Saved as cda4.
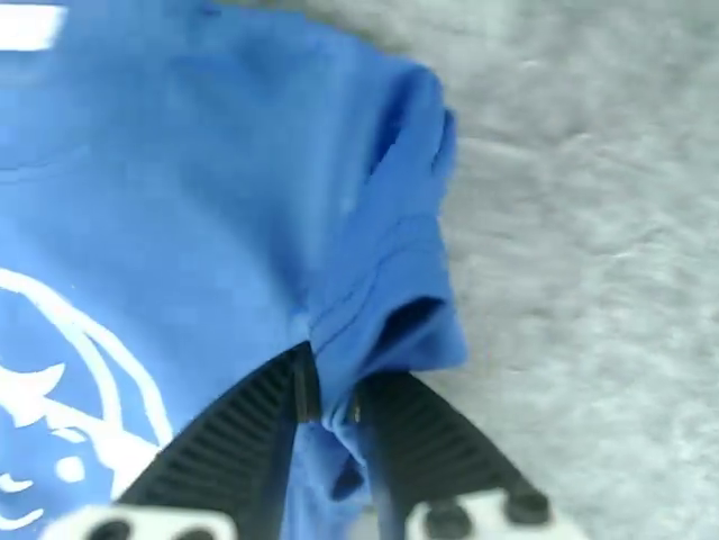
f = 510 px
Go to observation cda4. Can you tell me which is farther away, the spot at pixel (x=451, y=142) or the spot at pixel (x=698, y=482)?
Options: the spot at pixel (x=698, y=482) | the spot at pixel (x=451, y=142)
the spot at pixel (x=698, y=482)

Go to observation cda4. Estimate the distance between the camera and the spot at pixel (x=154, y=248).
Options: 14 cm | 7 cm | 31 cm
14 cm

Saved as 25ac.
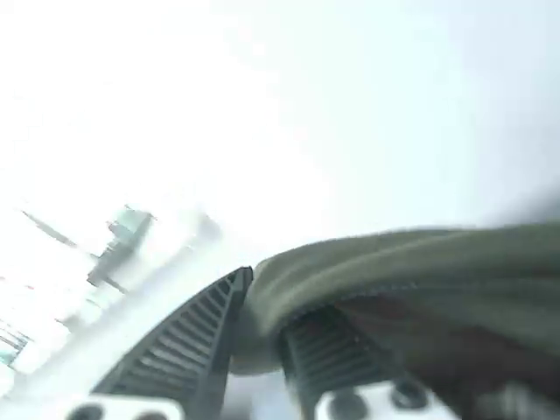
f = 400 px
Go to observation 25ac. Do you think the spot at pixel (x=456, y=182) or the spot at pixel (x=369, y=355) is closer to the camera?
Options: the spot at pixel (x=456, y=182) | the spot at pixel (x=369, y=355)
the spot at pixel (x=369, y=355)

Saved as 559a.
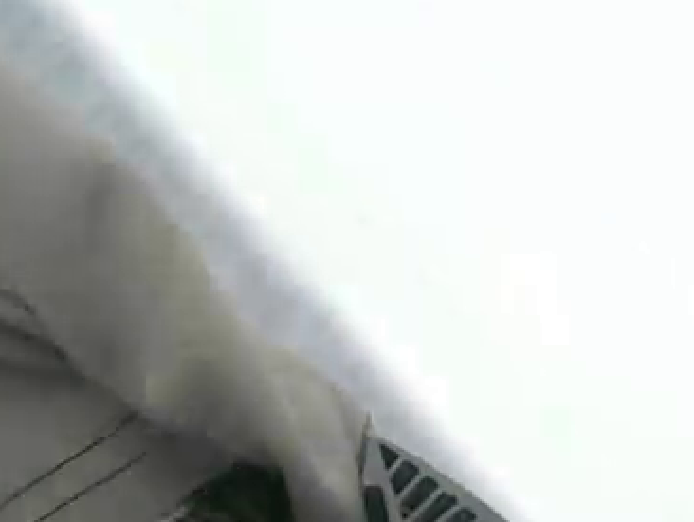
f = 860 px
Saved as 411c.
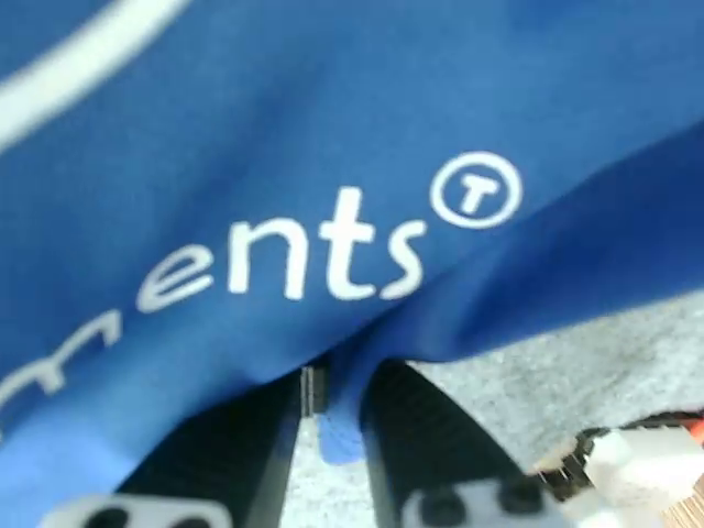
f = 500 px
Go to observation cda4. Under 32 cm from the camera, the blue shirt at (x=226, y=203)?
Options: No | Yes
Yes

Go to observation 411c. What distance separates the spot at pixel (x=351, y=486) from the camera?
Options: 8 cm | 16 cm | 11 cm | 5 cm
16 cm

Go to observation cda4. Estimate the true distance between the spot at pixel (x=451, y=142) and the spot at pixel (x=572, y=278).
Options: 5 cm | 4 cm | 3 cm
5 cm

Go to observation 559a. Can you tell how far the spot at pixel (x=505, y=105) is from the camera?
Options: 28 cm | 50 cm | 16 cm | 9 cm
50 cm

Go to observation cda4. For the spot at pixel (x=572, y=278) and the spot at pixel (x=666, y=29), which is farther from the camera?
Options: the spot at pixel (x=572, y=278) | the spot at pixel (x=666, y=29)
the spot at pixel (x=572, y=278)

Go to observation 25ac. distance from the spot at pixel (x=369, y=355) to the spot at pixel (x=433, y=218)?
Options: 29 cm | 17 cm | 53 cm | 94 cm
53 cm

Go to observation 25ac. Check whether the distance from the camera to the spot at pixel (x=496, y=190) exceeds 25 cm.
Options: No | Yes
Yes

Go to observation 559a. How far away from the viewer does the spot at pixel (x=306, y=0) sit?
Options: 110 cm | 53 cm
53 cm

